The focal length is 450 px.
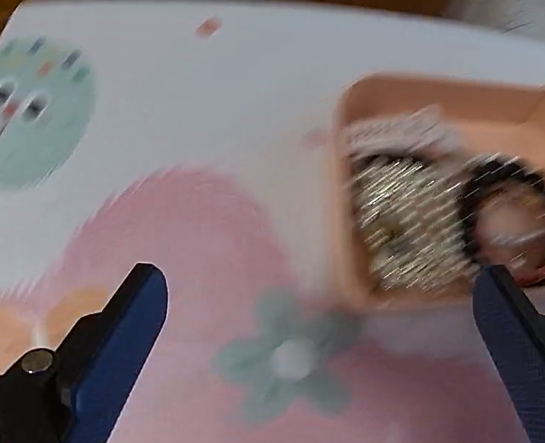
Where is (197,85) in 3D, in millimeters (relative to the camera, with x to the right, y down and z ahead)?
(-50, -87, 280)

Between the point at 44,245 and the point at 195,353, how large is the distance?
10.8 centimetres

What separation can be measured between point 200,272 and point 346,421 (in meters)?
0.112

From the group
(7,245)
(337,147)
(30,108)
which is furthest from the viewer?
(30,108)

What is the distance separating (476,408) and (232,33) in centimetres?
29.0

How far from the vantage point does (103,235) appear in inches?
9.65

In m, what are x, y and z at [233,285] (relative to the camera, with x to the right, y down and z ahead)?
(-0.021, 0.035, 0.241)

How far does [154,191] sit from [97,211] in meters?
0.036

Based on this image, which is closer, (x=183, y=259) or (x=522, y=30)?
(x=183, y=259)

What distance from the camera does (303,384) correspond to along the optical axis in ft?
0.739

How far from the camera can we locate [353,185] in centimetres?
24.2

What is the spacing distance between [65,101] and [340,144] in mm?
187

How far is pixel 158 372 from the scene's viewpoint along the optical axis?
0.733ft

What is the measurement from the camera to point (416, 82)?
9.48 inches

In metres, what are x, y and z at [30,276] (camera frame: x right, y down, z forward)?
(-0.141, 0.036, 0.234)

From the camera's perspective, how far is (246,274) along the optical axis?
243 millimetres

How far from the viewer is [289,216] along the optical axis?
255mm

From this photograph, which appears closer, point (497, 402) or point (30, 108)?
point (497, 402)

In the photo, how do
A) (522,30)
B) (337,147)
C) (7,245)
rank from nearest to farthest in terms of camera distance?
1. (337,147)
2. (7,245)
3. (522,30)

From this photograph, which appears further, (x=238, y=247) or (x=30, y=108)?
(x=30, y=108)

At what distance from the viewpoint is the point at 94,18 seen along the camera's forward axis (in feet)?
0.968

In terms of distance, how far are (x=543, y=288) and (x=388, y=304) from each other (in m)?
0.085

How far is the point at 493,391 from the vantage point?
0.737ft
